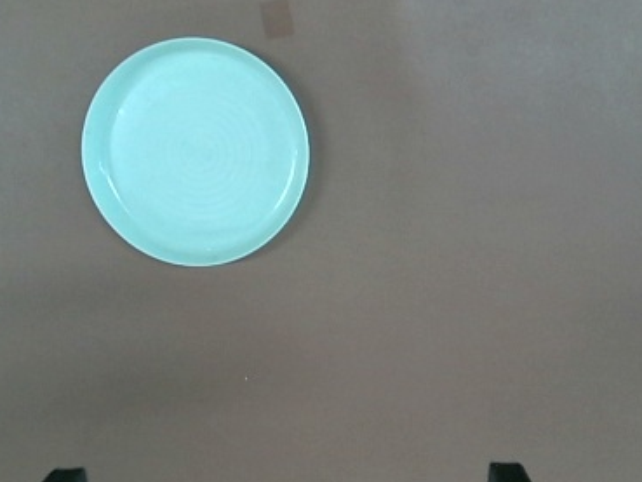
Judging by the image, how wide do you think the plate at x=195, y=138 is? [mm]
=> 186 mm.
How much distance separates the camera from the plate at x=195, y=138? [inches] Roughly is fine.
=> 22 in.
